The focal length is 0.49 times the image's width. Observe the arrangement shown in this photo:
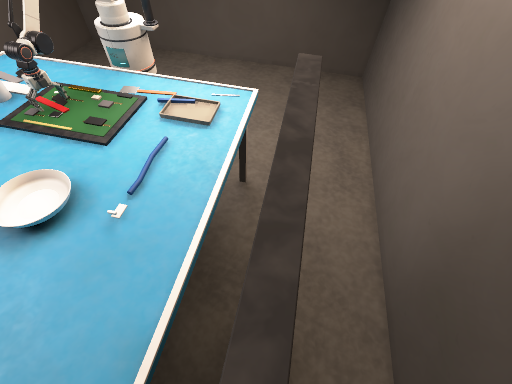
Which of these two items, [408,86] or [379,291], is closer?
[379,291]

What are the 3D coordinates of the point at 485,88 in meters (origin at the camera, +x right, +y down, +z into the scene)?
(0.899, -0.405, 1.013)

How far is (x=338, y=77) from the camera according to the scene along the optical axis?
3138 millimetres

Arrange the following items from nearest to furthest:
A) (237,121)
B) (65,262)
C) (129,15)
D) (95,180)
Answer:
1. (65,262)
2. (95,180)
3. (237,121)
4. (129,15)

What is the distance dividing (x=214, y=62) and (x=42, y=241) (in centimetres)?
298.2

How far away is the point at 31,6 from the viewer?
1.129 m

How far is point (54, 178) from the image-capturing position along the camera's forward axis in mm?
1012

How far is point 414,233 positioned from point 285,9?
2.683 meters

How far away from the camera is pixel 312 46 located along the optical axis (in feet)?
9.917

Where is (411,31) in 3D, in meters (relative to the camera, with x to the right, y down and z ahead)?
(1.128, -1.164, 1.876)

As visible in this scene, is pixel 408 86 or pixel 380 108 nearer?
pixel 408 86

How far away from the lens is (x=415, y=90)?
1.628m

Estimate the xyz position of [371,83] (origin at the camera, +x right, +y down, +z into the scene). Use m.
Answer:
(1.202, -1.129, 2.691)

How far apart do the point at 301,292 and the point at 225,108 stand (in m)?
1.130

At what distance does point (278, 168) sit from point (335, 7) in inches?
123.51

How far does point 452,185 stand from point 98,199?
144.4cm

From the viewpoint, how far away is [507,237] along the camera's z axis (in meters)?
0.796

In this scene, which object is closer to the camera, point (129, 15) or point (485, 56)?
point (485, 56)

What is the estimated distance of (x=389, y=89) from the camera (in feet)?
6.920

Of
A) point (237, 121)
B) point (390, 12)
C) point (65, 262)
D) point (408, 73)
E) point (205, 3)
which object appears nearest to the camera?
point (65, 262)

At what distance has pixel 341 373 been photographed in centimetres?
127.3

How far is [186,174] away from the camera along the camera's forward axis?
108.8 centimetres

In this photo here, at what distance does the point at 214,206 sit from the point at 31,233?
0.627 meters
